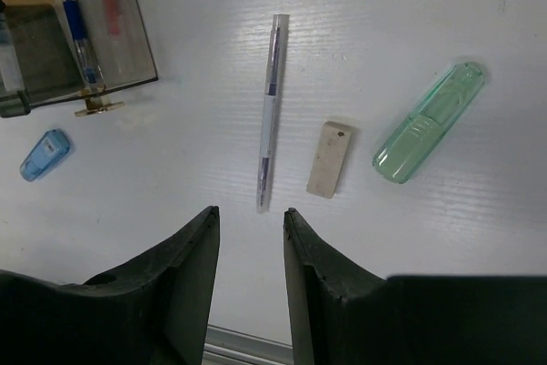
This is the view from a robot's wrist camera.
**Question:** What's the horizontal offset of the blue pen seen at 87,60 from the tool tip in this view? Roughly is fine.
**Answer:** Left: 15 centimetres

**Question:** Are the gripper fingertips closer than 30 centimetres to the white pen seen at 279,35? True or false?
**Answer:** True

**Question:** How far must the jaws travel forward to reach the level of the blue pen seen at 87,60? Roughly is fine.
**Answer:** 18 centimetres

